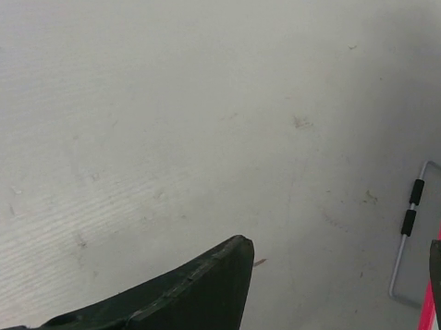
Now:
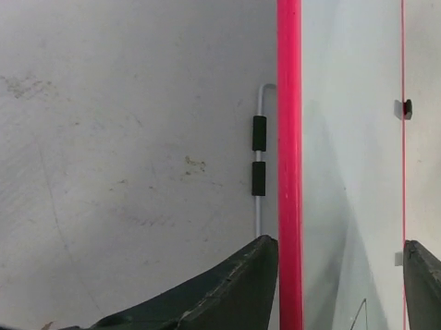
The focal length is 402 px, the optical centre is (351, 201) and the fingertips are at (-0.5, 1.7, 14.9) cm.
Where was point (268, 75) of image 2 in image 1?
[432, 157]
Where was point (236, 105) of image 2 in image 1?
[406, 169]
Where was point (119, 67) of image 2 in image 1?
[347, 126]
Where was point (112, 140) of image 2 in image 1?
[330, 165]
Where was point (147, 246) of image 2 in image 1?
[328, 237]
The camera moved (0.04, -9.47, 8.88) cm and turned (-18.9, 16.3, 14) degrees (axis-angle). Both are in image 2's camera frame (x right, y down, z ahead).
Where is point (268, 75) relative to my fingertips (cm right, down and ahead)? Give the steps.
Same point in image 1: (432, 157)
Lens distortion: small
With the camera's turn undone = (432, 157) rotated by (18.9, -16.3, -14) degrees = (287, 8)
Parallax in y = 8 - 75 = -67 px
Pixels from centre = 8 - 201 = -193 px
Depth = (focal length × move down - pixels from centre × move ahead) / parallax = (402 × (-9.47) - (-193) × 8.88) / (-67) = (-3806.94 - (-1713.84)) / (-67) = -2093.1 / (-67) = 31.2 cm
Right of the camera = (x - centre x) × depth / focal length = (268 - 351) × 31.2 / 402 = -6.4 cm
Down from the camera = (y - centre y) × depth / focal length = (75 - 201) × 31.2 / 402 = -9.8 cm
Offset = (right, down, depth) - fingertips = (-6.4, -9.8, 31.2) - (-0.5, 1.7, 14.9) = (-5.9, -11.5, 16.3) cm
Would closing now pinch that exact spot? no
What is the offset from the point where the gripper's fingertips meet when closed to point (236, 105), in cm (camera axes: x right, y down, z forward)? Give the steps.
Same point in image 1: (406, 169)
Lens distortion: small
With the camera's turn undone = (406, 169) rotated by (18.9, -16.3, -14) degrees = (263, 27)
Parallax in y = 27 - 105 = -78 px
Pixels from centre = 27 - 201 = -174 px
Depth = (focal length × move down - pixels from centre × move ahead) / parallax = (402 × (-9.47) - (-174) × 8.88) / (-78) = (-3806.94 - (-1545.12)) / (-78) = -2261.82 / (-78) = 29.0 cm
Right of the camera = (x - centre x) × depth / focal length = (236 - 351) × 29.0 / 402 = -8.3 cm
Down from the camera = (y - centre y) × depth / focal length = (105 - 201) × 29.0 / 402 = -6.9 cm
Offset = (right, down, depth) - fingertips = (-8.3, -6.9, 29.0) - (-0.5, 1.7, 14.9) = (-7.8, -8.6, 14.1) cm
Would closing now pinch that exact spot? no
